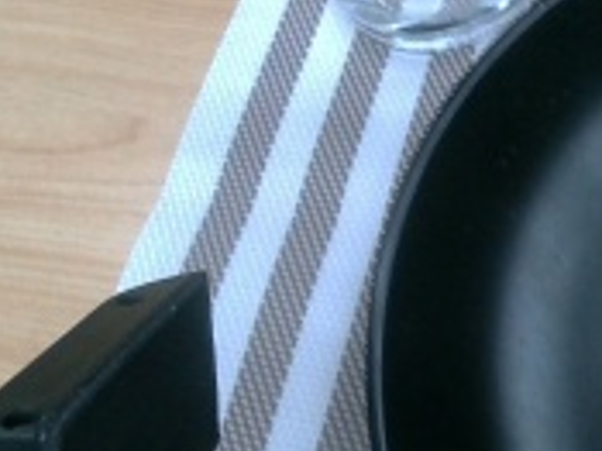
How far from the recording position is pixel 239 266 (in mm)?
188

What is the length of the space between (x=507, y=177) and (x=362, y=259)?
4.0 cm

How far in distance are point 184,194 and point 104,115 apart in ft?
0.127

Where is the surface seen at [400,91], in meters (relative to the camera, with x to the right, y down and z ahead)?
(0.027, -0.035, 0.198)

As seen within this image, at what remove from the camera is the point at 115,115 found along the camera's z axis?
22.3 cm

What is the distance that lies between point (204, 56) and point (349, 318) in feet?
0.303

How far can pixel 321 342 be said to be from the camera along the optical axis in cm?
17.3

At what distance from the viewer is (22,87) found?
0.237m

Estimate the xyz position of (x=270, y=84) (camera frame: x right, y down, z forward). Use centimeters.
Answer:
(-0.7, -3.8, 21.1)

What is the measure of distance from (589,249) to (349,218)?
5.9 centimetres

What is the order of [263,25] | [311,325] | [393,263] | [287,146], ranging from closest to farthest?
1. [393,263]
2. [311,325]
3. [287,146]
4. [263,25]

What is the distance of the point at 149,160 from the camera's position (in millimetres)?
212

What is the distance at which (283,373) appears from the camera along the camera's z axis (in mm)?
173

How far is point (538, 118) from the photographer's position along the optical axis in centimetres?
16.4

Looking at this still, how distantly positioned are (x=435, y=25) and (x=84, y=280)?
110mm

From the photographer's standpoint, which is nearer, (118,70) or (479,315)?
(479,315)

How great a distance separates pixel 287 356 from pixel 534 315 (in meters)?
0.058

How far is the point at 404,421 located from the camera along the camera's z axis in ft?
0.448

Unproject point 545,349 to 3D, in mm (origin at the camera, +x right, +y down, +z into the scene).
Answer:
(52, 26, 151)

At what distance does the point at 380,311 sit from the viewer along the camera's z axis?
0.144 metres

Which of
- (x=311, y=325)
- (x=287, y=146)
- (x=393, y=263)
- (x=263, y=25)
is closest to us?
(x=393, y=263)

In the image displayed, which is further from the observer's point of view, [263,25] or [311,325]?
[263,25]
